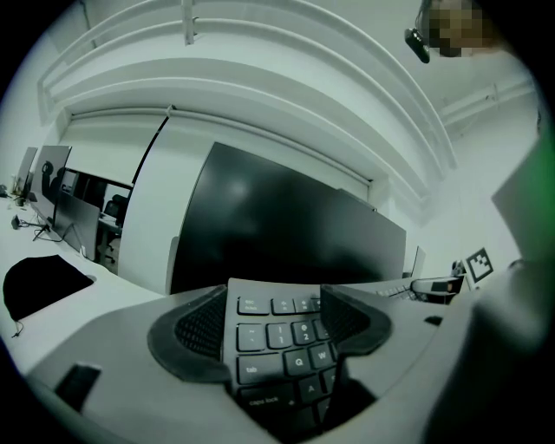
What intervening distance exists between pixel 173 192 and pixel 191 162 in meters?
0.209

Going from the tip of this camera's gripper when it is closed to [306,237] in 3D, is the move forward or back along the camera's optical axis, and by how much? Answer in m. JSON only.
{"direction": "forward", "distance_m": 0.072}

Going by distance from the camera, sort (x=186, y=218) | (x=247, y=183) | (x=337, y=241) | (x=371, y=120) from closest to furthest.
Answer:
(x=186, y=218) < (x=247, y=183) < (x=337, y=241) < (x=371, y=120)

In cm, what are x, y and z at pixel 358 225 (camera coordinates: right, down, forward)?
(15.7, 0.6, 22.4)

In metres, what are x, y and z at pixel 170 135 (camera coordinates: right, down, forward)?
(-0.695, -0.570, 0.635)

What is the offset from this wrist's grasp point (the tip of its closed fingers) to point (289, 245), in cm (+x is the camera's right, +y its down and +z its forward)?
(1.0, -2.1, 6.2)

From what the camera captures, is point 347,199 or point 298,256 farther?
point 347,199

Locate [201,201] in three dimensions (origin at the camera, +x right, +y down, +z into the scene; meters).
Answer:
(-0.086, -0.023, 0.140)

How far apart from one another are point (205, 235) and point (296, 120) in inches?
33.95

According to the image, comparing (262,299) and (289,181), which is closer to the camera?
(262,299)

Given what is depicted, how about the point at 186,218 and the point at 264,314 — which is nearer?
the point at 264,314

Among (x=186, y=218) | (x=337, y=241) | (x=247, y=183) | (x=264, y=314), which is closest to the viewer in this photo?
(x=264, y=314)

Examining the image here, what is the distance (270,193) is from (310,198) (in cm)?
6.3

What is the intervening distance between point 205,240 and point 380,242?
336 mm

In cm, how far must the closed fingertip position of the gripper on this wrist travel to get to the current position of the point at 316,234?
10.1

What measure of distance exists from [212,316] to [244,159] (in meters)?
0.169

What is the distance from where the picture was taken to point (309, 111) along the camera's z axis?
70.2 centimetres

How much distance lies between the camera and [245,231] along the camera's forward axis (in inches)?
6.10

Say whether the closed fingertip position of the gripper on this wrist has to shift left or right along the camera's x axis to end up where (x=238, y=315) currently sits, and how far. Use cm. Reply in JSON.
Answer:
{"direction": "left", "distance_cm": 3.2}

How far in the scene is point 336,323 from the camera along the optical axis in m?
0.065

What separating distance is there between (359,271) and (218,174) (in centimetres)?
28.7

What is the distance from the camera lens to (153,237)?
1.908ft

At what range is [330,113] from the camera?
0.725m

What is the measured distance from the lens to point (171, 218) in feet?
2.034

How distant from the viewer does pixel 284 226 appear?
17.2 cm

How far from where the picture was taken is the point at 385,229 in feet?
0.860

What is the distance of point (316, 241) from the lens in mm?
187
